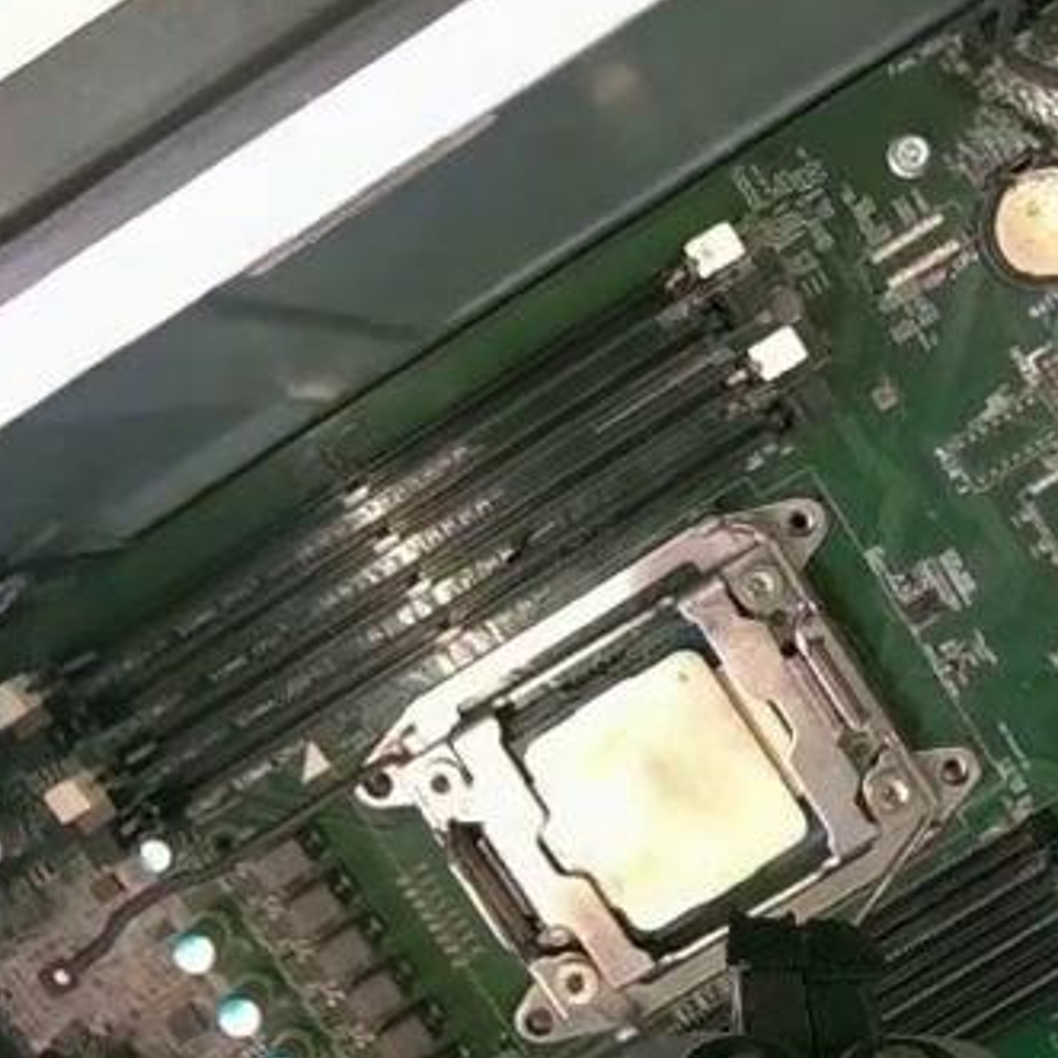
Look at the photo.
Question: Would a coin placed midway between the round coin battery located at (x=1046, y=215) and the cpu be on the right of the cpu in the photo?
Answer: Yes.

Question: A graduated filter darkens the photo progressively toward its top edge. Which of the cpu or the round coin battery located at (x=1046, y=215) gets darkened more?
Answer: The round coin battery.

